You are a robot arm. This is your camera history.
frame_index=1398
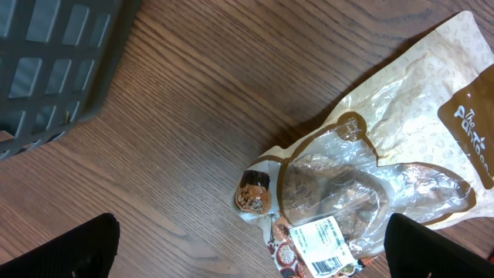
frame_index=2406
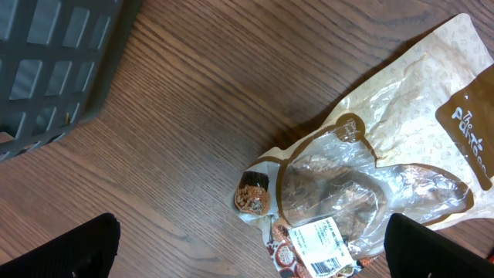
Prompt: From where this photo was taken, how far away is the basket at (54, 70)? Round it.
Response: 16 cm or so.

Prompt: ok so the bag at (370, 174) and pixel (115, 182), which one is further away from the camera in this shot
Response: Farther: pixel (115, 182)

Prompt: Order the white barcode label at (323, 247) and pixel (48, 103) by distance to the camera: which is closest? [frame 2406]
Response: Pixel (48, 103) is closer.

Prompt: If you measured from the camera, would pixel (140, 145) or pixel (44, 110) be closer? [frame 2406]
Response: It looks like pixel (44, 110) is nearer.

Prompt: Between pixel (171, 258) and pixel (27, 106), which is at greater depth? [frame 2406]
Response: Pixel (171, 258) is more distant.

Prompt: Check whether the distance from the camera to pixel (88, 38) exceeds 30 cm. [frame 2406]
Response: no

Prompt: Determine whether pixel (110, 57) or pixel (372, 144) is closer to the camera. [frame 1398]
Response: It's pixel (372, 144).

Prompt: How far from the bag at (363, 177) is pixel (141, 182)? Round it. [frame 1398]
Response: 21 cm

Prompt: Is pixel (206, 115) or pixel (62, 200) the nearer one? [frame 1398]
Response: That would be pixel (206, 115).

